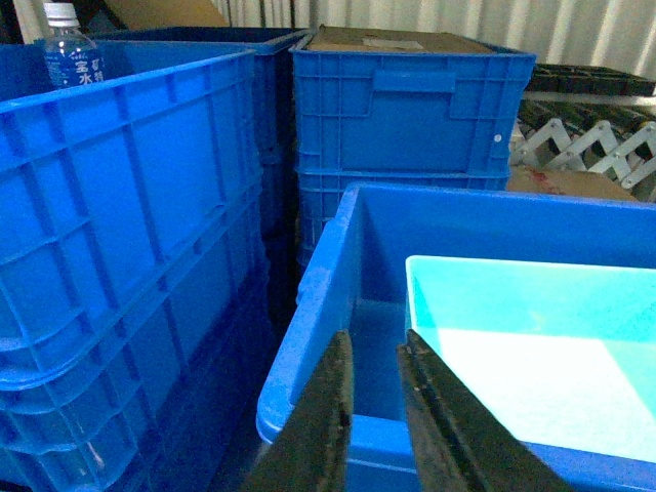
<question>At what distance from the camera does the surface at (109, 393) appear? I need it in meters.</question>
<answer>around 0.311 meters</answer>
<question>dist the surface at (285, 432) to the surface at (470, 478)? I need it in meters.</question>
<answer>around 0.030 meters</answer>
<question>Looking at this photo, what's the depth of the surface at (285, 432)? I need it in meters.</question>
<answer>around 0.069 meters</answer>
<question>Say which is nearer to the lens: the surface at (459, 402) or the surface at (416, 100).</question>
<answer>the surface at (459, 402)</answer>
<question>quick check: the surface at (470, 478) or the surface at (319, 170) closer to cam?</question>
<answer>the surface at (470, 478)</answer>
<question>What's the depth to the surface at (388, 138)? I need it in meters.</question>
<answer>around 0.573 meters</answer>
